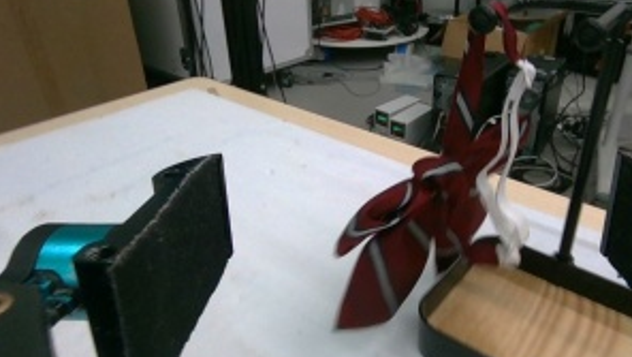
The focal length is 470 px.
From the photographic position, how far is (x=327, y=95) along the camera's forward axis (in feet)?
8.006

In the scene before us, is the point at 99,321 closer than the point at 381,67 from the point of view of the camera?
Yes

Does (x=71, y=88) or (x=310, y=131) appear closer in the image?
(x=310, y=131)

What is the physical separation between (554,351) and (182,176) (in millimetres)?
248

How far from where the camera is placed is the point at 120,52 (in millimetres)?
1926

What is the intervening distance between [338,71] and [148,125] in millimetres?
2271

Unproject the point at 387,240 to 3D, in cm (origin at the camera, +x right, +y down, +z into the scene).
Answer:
(4.0, 3.4, 25.3)

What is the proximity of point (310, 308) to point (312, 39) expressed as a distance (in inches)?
104.14

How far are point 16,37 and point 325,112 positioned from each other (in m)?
1.216

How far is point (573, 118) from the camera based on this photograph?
187.9 cm

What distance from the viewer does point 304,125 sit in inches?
23.64

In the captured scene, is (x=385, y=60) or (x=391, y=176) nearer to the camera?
(x=391, y=176)

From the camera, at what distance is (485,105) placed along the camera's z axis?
155.4 cm

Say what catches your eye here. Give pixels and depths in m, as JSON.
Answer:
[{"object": "wooden tray", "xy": [543, 330], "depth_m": 0.264}]

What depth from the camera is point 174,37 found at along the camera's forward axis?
2.240 metres

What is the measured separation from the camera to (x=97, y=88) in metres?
1.918

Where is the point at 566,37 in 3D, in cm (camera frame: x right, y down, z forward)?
(136.4, -76.7, 235.5)

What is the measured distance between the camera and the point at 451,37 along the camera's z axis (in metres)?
2.639
